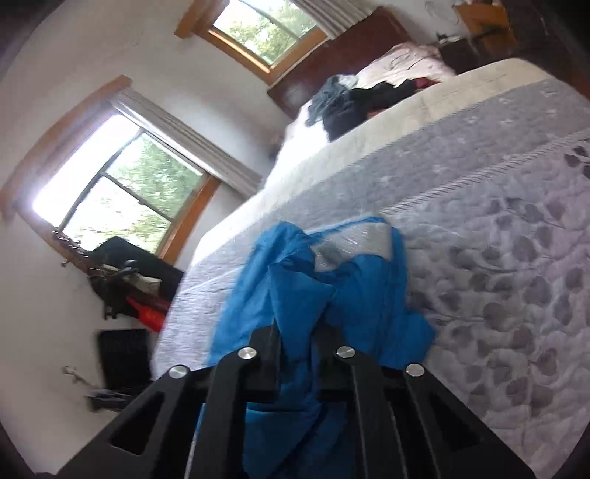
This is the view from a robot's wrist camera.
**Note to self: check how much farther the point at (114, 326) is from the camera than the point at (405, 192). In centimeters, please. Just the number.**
91.9

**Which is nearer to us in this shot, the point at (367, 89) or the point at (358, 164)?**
point at (358, 164)

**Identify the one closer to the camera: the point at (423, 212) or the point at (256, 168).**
point at (423, 212)

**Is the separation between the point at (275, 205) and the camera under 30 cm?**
No.

